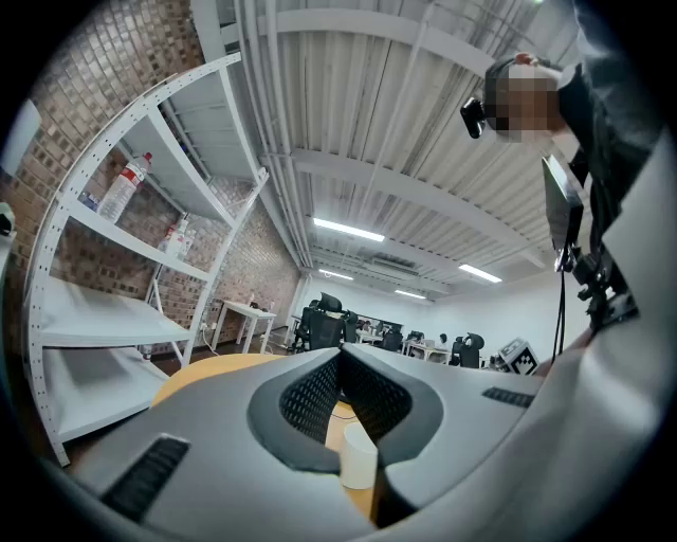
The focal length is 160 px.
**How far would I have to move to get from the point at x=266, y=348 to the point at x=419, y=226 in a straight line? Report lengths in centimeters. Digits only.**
371.1

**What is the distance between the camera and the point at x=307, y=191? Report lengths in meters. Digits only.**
2.604

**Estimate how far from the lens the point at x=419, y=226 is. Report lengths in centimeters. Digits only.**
272.3

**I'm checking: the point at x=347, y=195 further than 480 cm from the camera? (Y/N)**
N

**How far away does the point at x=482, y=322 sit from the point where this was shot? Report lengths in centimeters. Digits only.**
323.0

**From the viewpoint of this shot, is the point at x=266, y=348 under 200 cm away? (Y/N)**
N

